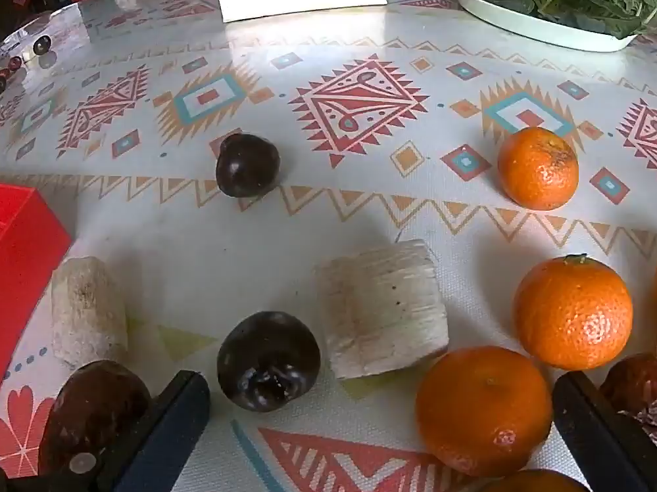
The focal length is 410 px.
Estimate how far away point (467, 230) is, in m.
0.150
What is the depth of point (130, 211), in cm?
15.7
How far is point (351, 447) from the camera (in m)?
0.104
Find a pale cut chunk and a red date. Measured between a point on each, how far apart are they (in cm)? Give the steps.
Pale cut chunk: at (382, 301), depth ≈ 9.7 cm
Red date: at (648, 387), depth ≈ 8.8 cm
Offset in the image plane ≈ 7.6 cm
Depth offset = 9.7 − 8.8 = 0.9 cm
Straight-line distance = √(offset in the image plane² + depth offset²) = √(7.6² + 0.9²) = 7.7 cm
